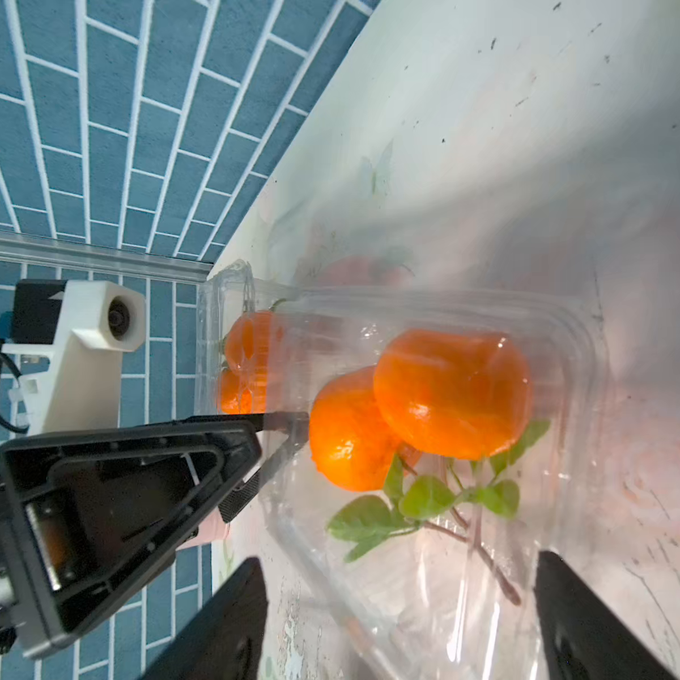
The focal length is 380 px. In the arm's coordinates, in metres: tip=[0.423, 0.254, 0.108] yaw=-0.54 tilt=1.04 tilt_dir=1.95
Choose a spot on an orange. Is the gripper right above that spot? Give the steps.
Orange: pixel (353, 440)
Where the gripper would land: (586, 506)
Offset right in the picture ~ -0.070 m
Offset up in the picture ~ 0.020 m
Picture right, in the arm's axes = (cos(yaw), sin(yaw)) = (cos(-0.54), sin(-0.54)) = (0.858, -0.514)
Picture up, in the arm's axes = (-sin(yaw), cos(yaw)) = (0.514, 0.858)
Move = offset right * picture right + offset up * picture up = -0.070 * (0.858, -0.514) + 0.020 * (0.514, 0.858) = (-0.050, 0.053) m
Target = tip + move = (0.423, 0.254) + (-0.050, 0.053) = (0.373, 0.307) m
Length of the move = sqrt((-0.050)**2 + 0.053**2) = 0.073 m
Lined up (within 0.02 m)? 0.073 >= 0.02, so no
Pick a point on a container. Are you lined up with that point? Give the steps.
Container: pixel (429, 615)
Where the gripper would land: (586, 506)
Offset right in the picture ~ -0.090 m
Offset up in the picture ~ -0.076 m
Picture right, in the arm's axes = (cos(yaw), sin(yaw)) = (cos(-0.54), sin(-0.54)) = (0.858, -0.514)
Picture up, in the arm's axes = (-sin(yaw), cos(yaw)) = (0.514, 0.858)
Move = offset right * picture right + offset up * picture up = -0.090 * (0.858, -0.514) + (-0.076) * (0.514, 0.858) = (-0.116, -0.019) m
Target = tip + move = (0.423, 0.254) + (-0.116, -0.019) = (0.307, 0.235) m
Length of the move = sqrt((-0.116)**2 + (-0.019)**2) = 0.118 m
Lined up (within 0.02 m)? 0.118 >= 0.02, so no
